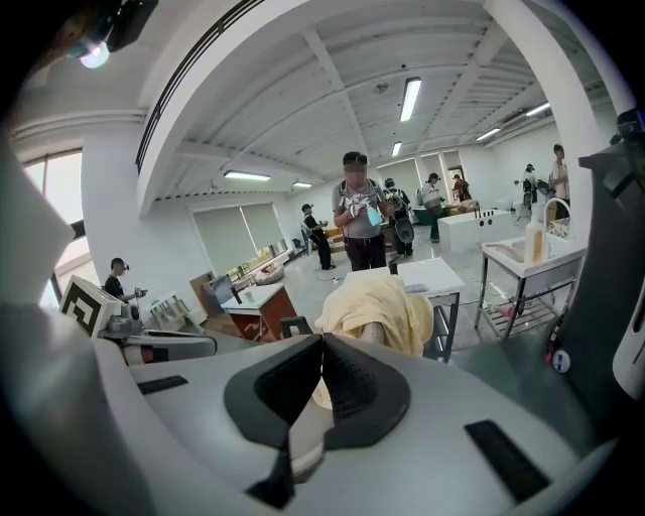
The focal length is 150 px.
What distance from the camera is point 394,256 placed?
2.966 meters

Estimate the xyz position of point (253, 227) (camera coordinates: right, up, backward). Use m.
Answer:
(-2.331, 1.022, -4.728)

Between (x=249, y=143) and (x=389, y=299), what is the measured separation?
3054mm

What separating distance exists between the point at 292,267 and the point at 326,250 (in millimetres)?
1815

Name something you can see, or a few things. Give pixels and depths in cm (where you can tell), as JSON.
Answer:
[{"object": "white table", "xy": [435, 274], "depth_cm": 76.2}, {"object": "person", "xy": [358, 217]}, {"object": "garment", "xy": [381, 309], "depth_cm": 21.6}]

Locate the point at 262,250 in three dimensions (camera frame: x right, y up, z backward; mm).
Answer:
(-2096, 260, -4988)

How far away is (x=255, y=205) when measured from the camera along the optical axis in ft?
16.021

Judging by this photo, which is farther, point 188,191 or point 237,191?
point 237,191

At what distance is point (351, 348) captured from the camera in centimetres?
8.8

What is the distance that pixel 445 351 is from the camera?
28.76 inches

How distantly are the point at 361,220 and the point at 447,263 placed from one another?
2011 mm

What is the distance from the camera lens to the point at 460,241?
2.291 meters

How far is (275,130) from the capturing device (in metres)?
2.008

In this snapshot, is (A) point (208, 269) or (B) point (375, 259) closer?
(B) point (375, 259)

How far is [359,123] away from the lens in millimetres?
2415

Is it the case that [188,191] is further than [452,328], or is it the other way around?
[188,191]

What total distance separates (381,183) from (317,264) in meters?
3.689

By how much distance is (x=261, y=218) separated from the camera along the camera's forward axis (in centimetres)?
507.6
